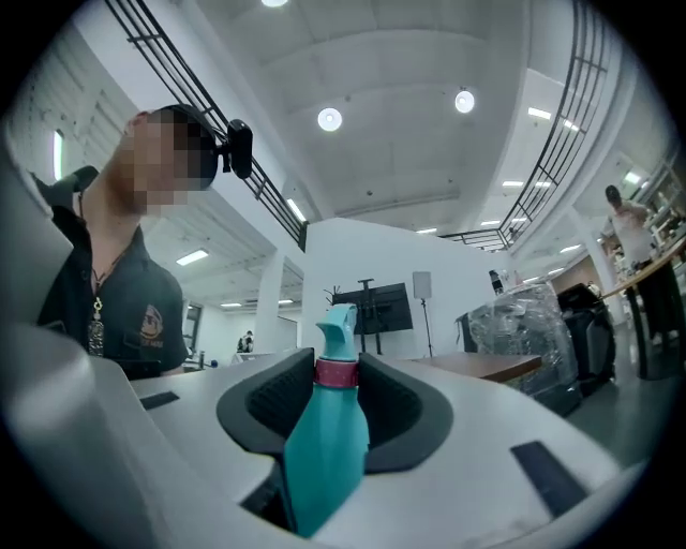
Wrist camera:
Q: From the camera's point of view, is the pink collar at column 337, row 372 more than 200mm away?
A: no
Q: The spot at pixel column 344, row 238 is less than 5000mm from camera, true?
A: yes
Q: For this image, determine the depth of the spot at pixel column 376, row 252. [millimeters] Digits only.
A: 2596
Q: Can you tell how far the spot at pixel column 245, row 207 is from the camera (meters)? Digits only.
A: 1.840
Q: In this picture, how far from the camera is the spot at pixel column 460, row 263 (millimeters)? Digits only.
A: 2136
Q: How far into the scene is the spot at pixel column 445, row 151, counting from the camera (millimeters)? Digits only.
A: 3087
